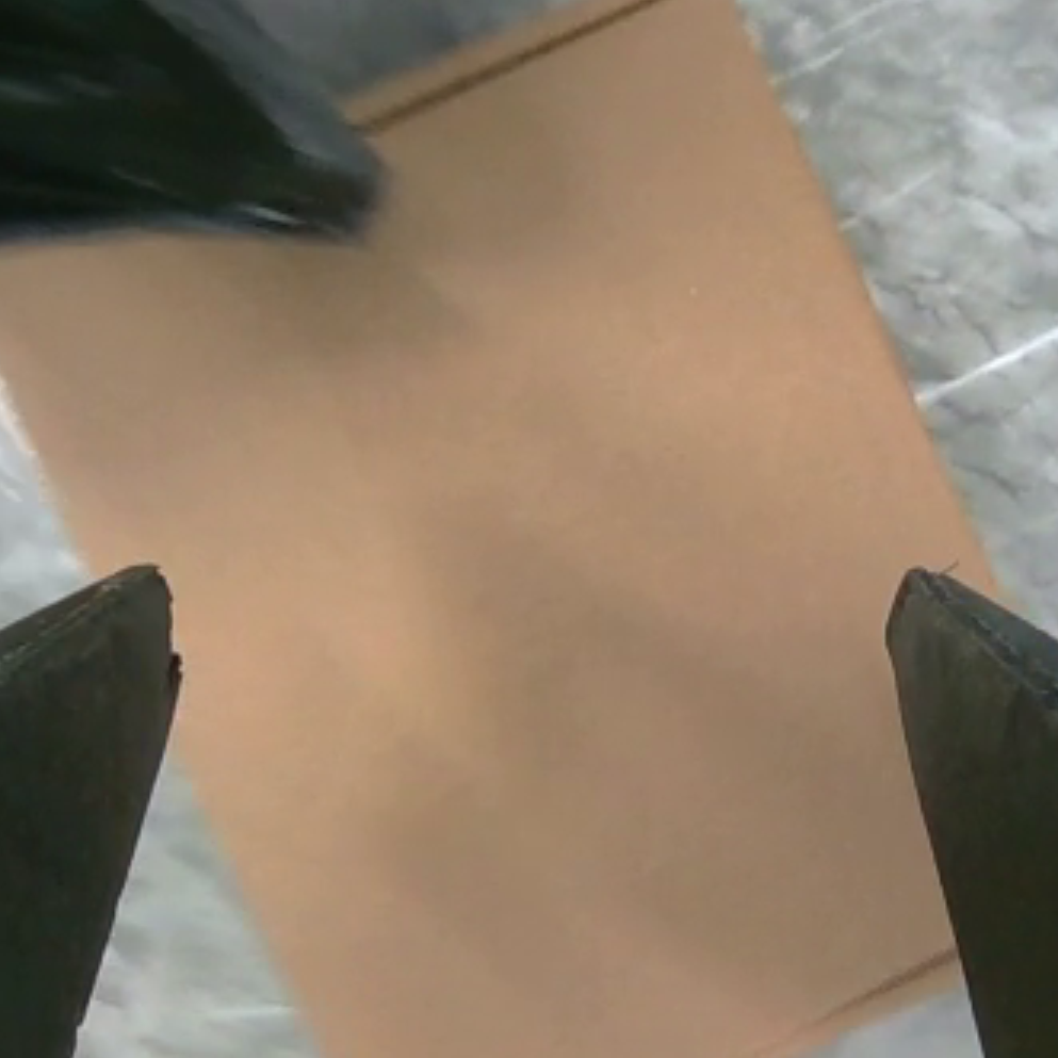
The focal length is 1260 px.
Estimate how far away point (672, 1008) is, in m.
0.213
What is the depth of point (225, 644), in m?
0.214
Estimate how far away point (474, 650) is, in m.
0.214
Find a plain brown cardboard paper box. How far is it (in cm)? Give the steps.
Pixel: (538, 497)
Opposite edges: (203, 798), (937, 467)
Span in the image = sqrt((937 - 203)^2 + (798 - 467)^2) = 805 px
Real span ≈ 13.8 cm
Distance from the camera = focal length * real span / span in the image = 1260 * 13.8 / 805 = 21.6 cm
